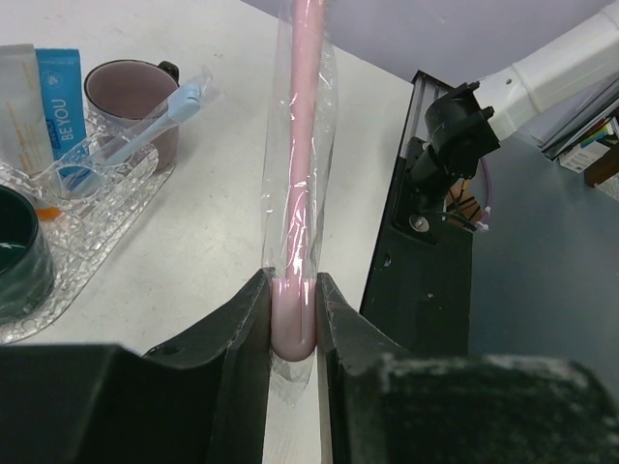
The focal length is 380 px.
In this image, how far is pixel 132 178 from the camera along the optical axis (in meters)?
0.344

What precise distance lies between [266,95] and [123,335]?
0.395m

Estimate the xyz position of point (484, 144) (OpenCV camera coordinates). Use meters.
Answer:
(0.207, -0.108, 0.442)

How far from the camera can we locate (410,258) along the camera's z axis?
1.593ft

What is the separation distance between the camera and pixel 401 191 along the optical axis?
1.752 feet

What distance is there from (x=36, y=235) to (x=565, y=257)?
0.673m

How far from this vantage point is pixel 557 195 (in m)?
0.670

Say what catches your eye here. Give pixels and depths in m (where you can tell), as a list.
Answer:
- pink toothbrush (302,145): 0.138 m
- clear tray (98,217)

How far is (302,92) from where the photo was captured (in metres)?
0.143

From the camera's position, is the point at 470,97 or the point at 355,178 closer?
the point at 470,97

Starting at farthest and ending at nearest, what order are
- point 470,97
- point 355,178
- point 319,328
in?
point 355,178 > point 470,97 > point 319,328

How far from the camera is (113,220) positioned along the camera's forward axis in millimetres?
388

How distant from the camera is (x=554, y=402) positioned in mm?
33

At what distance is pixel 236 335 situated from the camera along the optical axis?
8.3 cm

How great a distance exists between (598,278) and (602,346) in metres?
0.123

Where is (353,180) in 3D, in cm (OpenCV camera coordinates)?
(6.4, -7.8, 53.0)

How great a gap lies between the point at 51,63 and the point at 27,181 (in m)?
0.092

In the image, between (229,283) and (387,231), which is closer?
(229,283)
